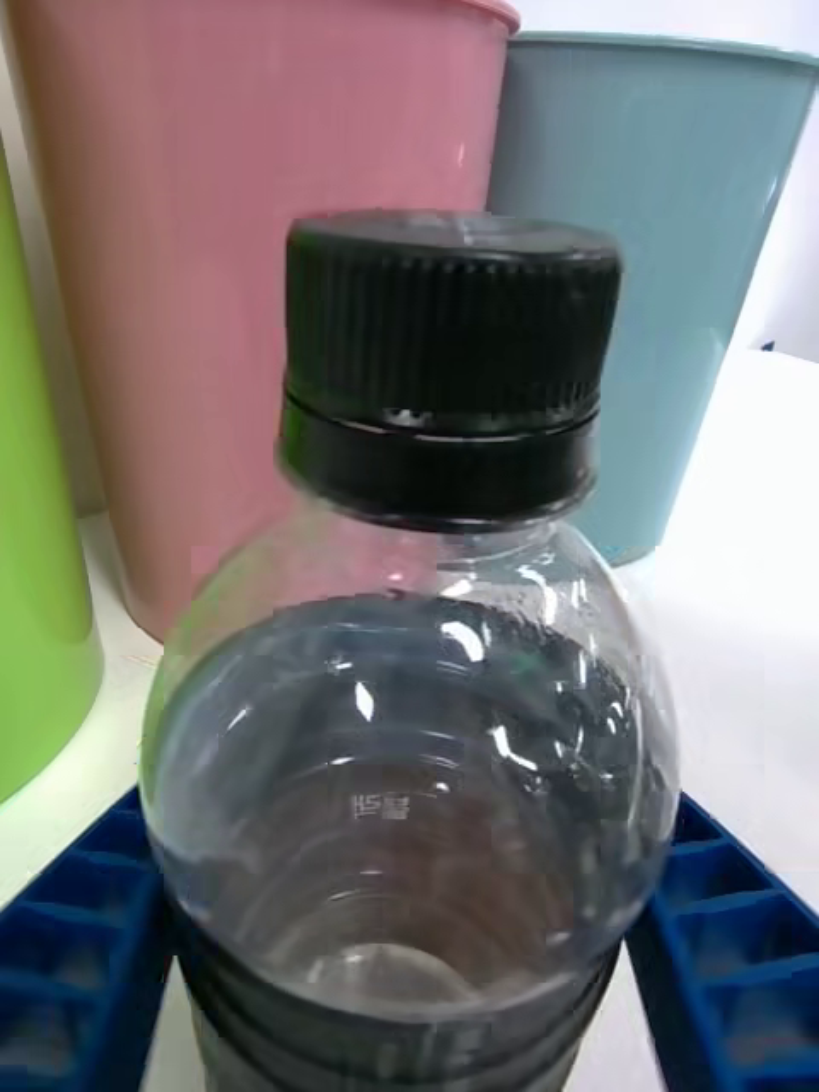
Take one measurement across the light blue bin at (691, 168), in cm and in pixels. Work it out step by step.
Actual span ≈ 20.1 cm
Edge pixels: (585, 530), (667, 39)
Span in the image = √((667 - 585)² + (530 - 39)²) = 498 px
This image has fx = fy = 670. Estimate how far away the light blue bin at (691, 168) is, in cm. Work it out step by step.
Depth = focal length × actual span / span in the image = 670 × 20.1 / 498 = 27.0 cm
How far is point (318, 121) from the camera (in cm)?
17.2
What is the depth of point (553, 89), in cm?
24.2
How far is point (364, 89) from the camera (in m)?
0.172
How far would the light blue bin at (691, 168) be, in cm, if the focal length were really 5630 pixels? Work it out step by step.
Depth = focal length × actual span / span in the image = 5630 × 20.1 / 498 = 227.2 cm
